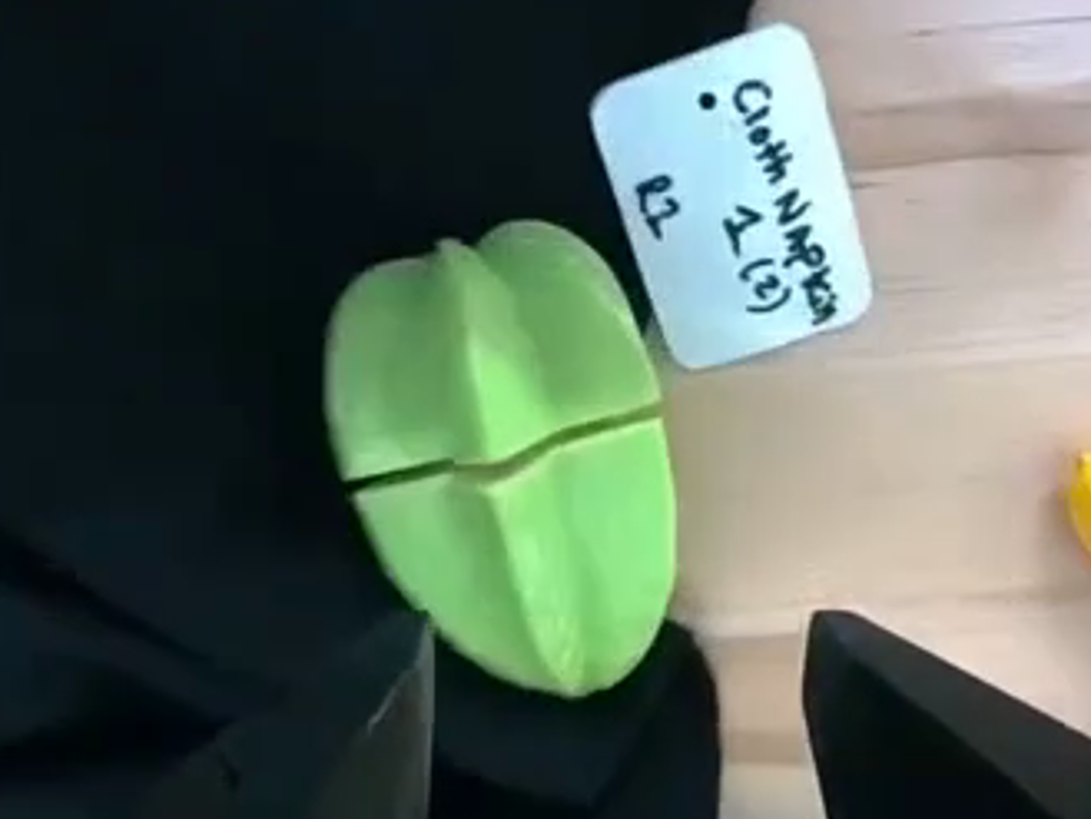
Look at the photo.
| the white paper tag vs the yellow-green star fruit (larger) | The yellow-green star fruit |
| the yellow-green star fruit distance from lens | 15.6 centimetres |
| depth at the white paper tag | 17.6 centimetres |
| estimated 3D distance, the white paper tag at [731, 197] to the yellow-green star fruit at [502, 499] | 6.4 centimetres |
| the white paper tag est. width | 3.6 centimetres |
